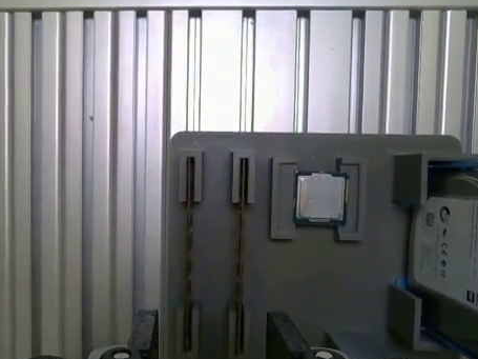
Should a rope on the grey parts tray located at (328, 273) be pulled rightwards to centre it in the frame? no
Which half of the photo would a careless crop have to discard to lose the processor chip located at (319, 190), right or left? right
